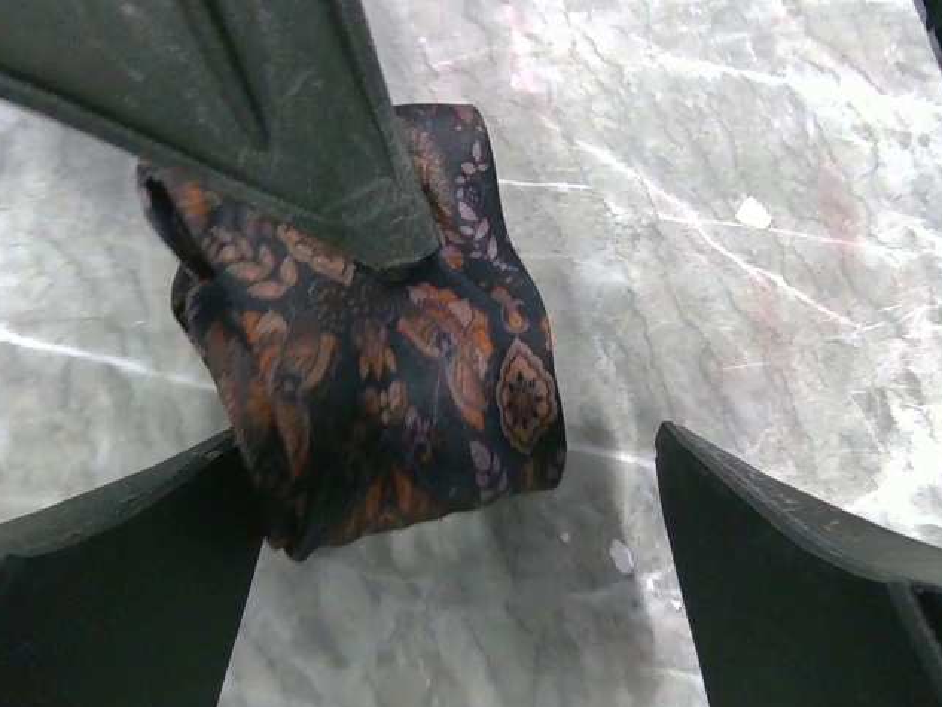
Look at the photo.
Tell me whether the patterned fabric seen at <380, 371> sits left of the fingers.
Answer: Yes
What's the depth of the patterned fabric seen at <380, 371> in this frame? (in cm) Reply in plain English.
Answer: It's 11.8 cm away.
